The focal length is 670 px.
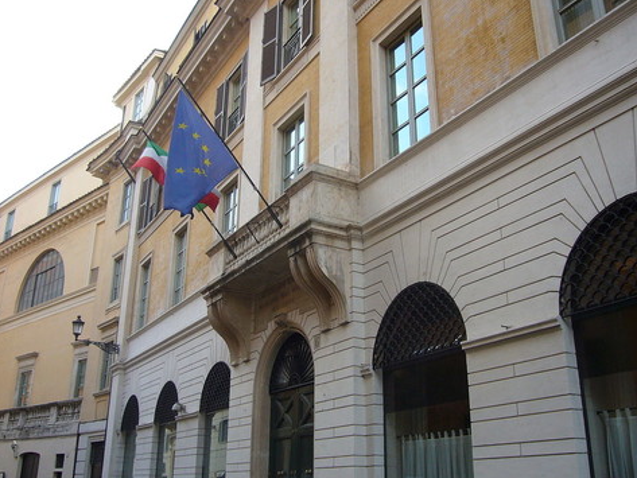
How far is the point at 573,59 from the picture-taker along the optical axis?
7.87m

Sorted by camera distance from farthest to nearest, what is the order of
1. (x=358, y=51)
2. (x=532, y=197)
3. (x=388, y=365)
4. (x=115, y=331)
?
(x=115, y=331)
(x=358, y=51)
(x=388, y=365)
(x=532, y=197)

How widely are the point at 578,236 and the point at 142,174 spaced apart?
774 inches

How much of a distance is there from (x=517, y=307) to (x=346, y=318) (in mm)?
3286

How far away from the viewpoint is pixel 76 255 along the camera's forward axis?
30494 millimetres

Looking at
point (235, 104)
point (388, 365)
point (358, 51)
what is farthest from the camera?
point (235, 104)

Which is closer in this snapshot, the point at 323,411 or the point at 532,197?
the point at 532,197

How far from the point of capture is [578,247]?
289 inches

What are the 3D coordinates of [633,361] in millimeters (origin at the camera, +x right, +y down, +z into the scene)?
(3271, 1273, 7023)

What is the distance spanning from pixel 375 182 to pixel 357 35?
3229mm

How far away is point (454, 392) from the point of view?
352 inches

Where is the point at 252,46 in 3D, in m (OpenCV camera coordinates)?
(-1.64, -4.78, 16.70)

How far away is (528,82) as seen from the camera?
840cm

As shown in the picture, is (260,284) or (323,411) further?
(260,284)

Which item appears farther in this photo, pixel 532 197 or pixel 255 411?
pixel 255 411

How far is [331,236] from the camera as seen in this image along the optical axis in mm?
10723

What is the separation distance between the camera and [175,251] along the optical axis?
19679 millimetres

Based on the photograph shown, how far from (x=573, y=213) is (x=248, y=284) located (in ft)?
23.6

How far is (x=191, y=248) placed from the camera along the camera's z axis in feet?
60.1

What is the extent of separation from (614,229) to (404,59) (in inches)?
213

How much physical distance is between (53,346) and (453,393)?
24758 millimetres

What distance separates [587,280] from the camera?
7246mm

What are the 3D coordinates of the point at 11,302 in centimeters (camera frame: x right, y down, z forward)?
(-1587, 327, 3455)
